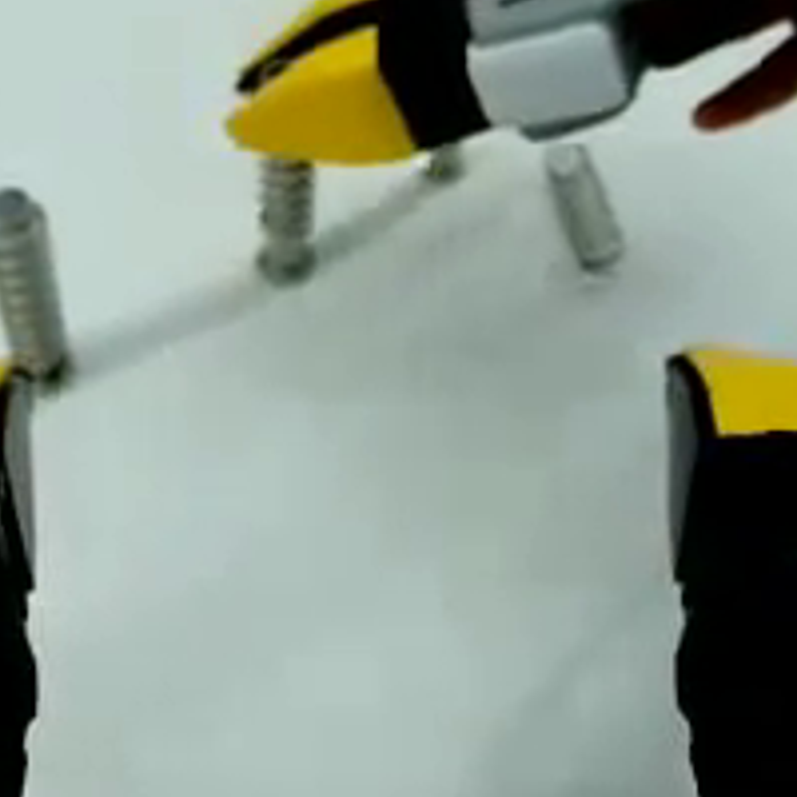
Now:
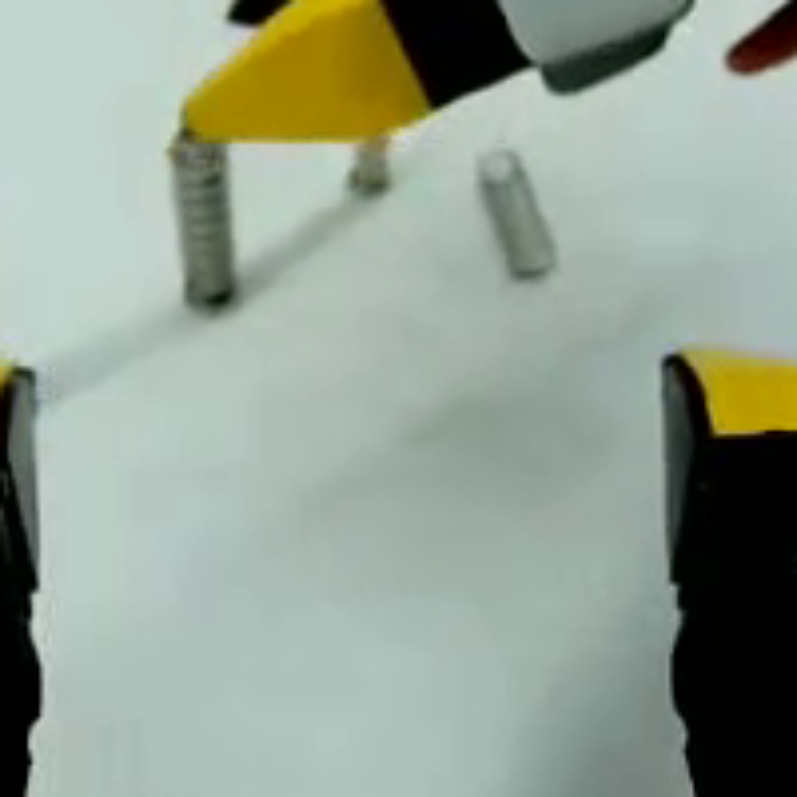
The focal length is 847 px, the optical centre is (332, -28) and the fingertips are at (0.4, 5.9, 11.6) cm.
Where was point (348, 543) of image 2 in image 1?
[377, 525]
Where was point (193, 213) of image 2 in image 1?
[270, 183]
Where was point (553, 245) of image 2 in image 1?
[620, 237]
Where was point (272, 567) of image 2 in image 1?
[300, 546]
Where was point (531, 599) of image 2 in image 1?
[557, 581]
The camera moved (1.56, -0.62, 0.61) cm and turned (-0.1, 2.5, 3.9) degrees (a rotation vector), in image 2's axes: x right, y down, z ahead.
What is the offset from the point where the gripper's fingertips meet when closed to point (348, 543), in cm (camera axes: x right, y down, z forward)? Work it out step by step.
In image 1: (377, 525)
Lens distortion: too large to triangulate
Depth ≈ 15.9 cm
Right of the camera ≈ 0.4 cm
Down from the camera ≈ 12.8 cm
From the fingertips = (right, down, depth) − fingertips = (0.4, 12.8, 15.9) − (0.4, 5.9, 11.6) = (0.0, 6.9, 4.3) cm
Is that point where the fingertips would close? no
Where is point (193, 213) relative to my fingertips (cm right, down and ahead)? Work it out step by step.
In image 1: (270, 183)
Lens distortion: too large to triangulate
Depth ≈ 21.6 cm
Right of the camera ≈ -3.7 cm
Down from the camera ≈ 6.4 cm
From the fingertips = (right, down, depth) − fingertips = (-3.7, 6.4, 21.6) − (0.4, 5.9, 11.6) = (-4.1, 0.5, 10.0) cm
Is that point where the fingertips would close? no
